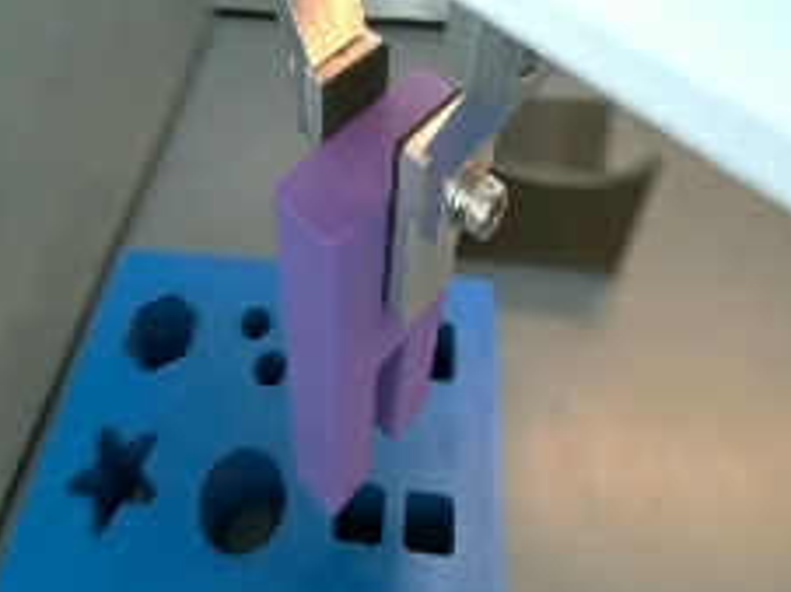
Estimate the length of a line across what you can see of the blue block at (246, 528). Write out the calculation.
True size ≈ 22.9 cm
Endpoints: (15, 528), (498, 528)
Apparent size = 498 - 15 = 483 px
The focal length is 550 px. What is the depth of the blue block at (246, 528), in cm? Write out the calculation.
Depth = focal length * true size / apparent size = 550 * 22.9 / 483 = 26.1 cm
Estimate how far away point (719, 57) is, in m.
0.060
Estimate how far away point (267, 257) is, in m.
0.407
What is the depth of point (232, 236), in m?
0.417
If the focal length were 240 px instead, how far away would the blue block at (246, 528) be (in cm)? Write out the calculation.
Depth = focal length * true size / apparent size = 240 * 22.9 / 483 = 11.4 cm
